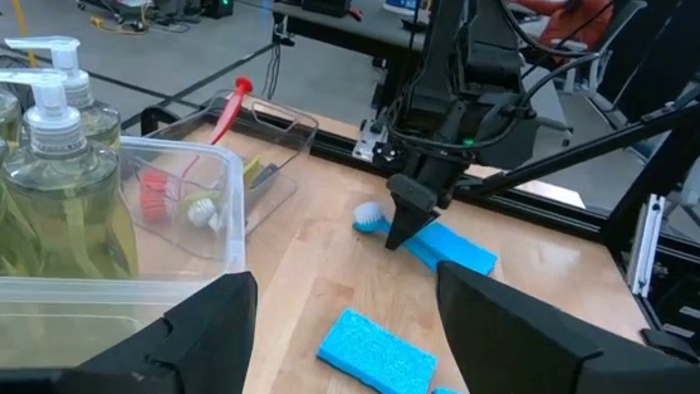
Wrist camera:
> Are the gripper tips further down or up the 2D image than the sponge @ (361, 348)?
up
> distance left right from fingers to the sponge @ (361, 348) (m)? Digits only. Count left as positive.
-0.044
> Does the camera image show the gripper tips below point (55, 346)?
no
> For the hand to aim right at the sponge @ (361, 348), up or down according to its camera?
down
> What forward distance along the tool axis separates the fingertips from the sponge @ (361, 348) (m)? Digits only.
0.225
